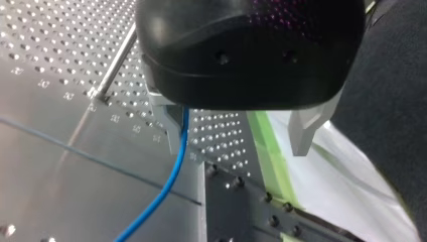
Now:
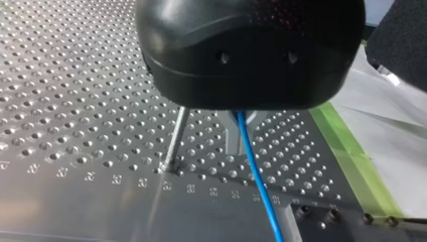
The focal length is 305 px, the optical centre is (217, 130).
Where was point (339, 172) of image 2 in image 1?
[255, 159]
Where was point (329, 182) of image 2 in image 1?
[245, 161]
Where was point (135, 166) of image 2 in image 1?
[65, 81]
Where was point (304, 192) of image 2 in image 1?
[220, 160]
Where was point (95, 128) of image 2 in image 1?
[37, 39]
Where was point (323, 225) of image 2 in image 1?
[228, 186]
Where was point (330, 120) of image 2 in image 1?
[261, 122]
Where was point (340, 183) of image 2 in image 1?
[253, 166]
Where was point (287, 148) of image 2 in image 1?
[217, 126]
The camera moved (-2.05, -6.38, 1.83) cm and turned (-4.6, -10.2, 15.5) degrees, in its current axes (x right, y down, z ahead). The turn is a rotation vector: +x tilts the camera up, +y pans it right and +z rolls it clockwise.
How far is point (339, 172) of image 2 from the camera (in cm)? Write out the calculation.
Match in image 1: (255, 159)
Lens distortion: small
With the camera's turn undone = (255, 159) rotated by (4.6, 10.2, -15.5) degrees = (315, 116)
Shift in y = 116 - 172 = -56 px
Pixels from centre = 116 - 130 = -14 px
Depth = (focal length * move down - pixels from centre * move ahead) / shift = (305 * (-6.38) - (-14) * 1.83) / (-56) = (-1945.9 - (-25.62)) / (-56) = -1920.28 / (-56) = 34.3 cm
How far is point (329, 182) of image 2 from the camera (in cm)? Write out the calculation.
Match in image 1: (245, 161)
Lens distortion: small
With the camera's turn undone = (245, 161) rotated by (4.6, 10.2, -15.5) degrees = (305, 121)
Shift in y = 121 - 182 = -61 px
Pixels from centre = 121 - 130 = -9 px
Depth = (focal length * move down - pixels from centre * move ahead) / shift = (305 * (-6.38) - (-9) * 1.83) / (-61) = (-1945.9 - (-16.47)) / (-61) = -1929.43 / (-61) = 31.6 cm
